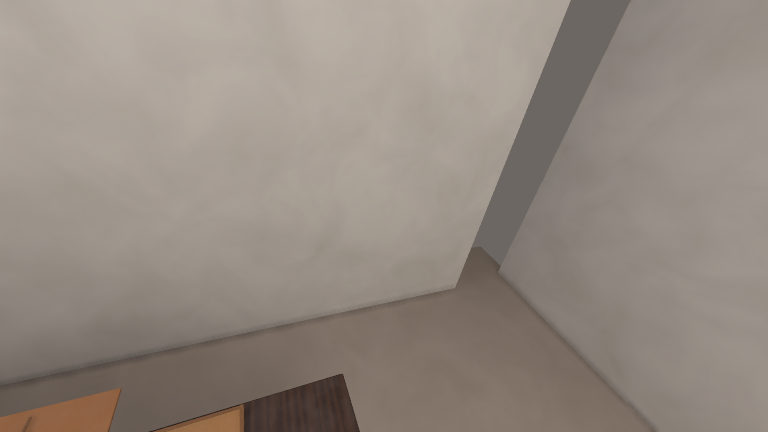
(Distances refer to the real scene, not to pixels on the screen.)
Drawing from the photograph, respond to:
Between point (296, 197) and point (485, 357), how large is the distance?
149.0 centimetres

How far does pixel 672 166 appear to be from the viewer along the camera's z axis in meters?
1.455

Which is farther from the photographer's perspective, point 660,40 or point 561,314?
point 561,314

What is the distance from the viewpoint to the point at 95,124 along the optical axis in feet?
3.095

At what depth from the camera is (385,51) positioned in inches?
45.69

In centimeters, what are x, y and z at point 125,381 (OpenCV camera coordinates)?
(-122.7, 78.6, 139.1)

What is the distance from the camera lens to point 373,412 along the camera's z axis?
4.767 ft

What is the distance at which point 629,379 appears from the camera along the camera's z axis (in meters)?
1.697

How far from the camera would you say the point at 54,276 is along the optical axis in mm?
1142

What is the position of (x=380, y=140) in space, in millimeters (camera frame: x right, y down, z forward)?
(-16, -351, 1363)

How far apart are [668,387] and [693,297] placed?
516 millimetres

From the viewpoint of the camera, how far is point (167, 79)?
0.952 m

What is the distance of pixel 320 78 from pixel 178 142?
567mm

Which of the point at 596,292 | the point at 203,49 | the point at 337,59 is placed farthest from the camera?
the point at 596,292

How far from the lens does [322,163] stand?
1315 mm

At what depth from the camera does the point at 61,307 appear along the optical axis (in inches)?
47.91

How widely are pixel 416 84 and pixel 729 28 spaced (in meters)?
1.354

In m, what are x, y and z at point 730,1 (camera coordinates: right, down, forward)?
(1.471, -0.911, 1.245)

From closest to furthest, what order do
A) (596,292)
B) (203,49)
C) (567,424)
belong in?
1. (203,49)
2. (567,424)
3. (596,292)

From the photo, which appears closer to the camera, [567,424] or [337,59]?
[337,59]

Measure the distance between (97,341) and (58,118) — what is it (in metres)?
1.052

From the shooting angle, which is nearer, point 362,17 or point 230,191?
point 362,17

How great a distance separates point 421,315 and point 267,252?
3.699ft
